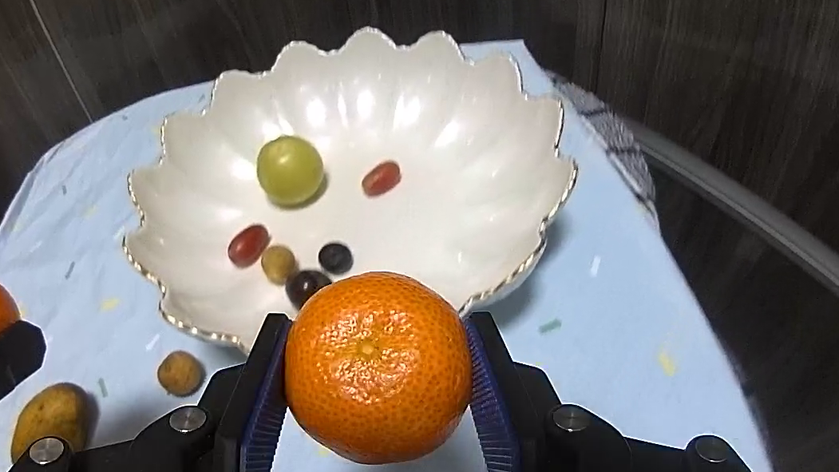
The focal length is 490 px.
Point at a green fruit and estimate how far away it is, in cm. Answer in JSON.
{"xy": [291, 170], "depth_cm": 33.0}
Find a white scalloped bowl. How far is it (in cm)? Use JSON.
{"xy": [487, 177], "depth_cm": 33.3}
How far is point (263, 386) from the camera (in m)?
0.09
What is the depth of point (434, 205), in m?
0.33
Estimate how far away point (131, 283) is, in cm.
32.9
